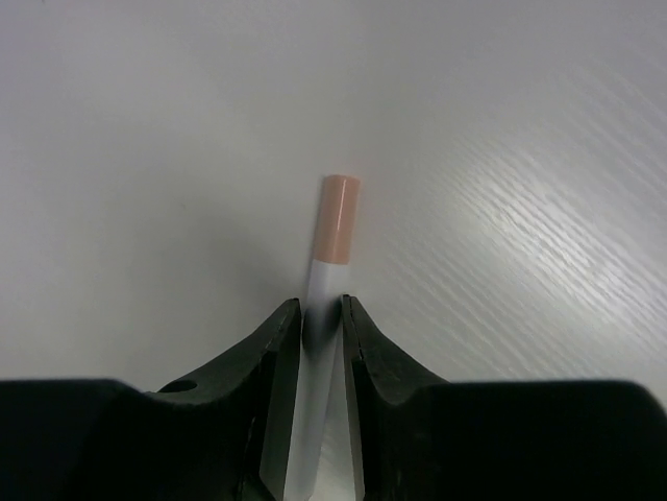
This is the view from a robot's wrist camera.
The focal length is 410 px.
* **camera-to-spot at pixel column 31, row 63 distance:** 15.2 cm
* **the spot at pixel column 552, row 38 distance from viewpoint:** 13.4 cm
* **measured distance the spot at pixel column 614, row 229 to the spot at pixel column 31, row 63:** 21.6 cm
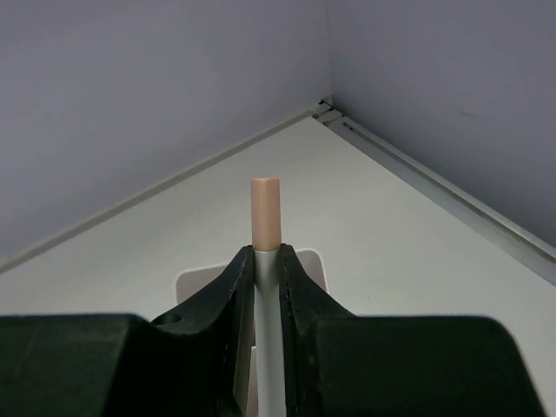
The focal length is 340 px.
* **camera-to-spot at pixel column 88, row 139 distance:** 44.4 cm
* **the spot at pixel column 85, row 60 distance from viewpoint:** 39.2 cm
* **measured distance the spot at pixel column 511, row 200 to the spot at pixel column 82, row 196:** 55.0 cm
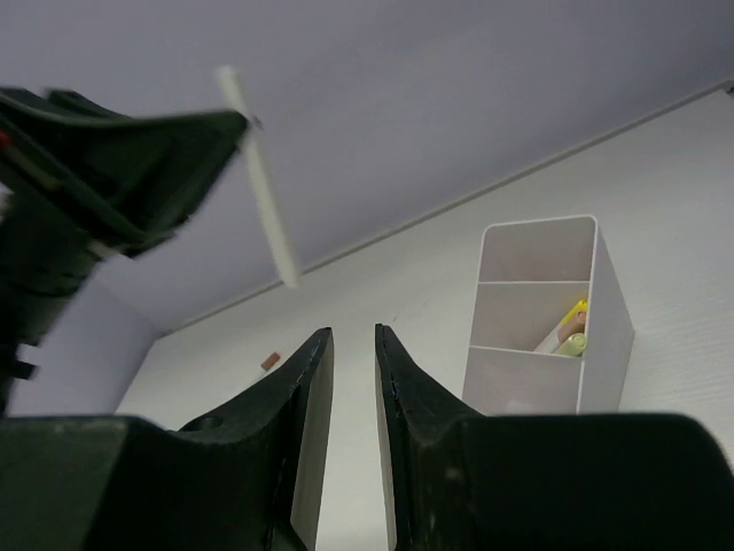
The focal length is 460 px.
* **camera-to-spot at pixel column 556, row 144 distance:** 66.0 cm
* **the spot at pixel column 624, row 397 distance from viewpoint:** 36.6 cm
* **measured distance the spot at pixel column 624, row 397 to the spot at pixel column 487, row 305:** 13.1 cm
